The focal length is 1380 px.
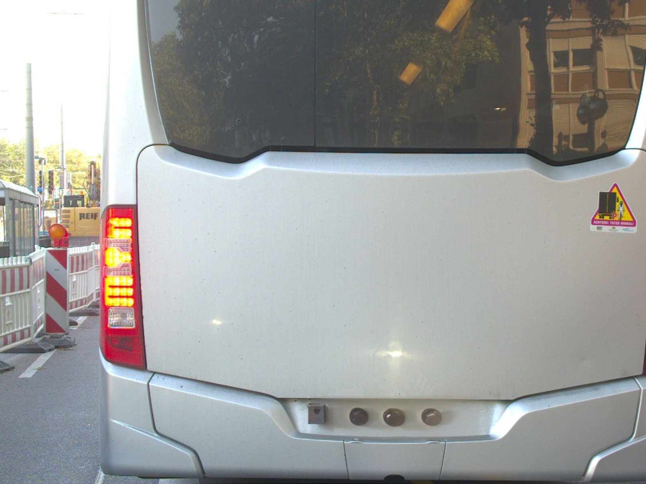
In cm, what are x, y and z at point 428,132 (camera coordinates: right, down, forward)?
(44, -44, 568)

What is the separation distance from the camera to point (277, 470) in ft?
18.9

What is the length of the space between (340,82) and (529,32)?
0.81m

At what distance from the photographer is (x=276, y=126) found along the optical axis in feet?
18.7

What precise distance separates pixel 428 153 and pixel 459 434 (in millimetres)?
1157

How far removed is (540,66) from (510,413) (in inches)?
56.1

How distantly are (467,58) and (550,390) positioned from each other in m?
1.41

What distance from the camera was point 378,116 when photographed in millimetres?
5688

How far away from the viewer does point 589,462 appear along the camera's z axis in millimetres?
5751

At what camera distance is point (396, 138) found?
226 inches

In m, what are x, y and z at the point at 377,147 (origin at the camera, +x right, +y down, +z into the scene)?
(0.23, -0.39, 5.72)

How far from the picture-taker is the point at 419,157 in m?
5.67

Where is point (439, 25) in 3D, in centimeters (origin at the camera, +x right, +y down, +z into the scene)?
(48, -88, 568)

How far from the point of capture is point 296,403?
569 centimetres

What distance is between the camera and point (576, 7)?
18.6 ft

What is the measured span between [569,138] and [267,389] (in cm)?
162

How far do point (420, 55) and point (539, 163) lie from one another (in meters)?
0.67

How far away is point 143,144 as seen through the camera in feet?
18.8
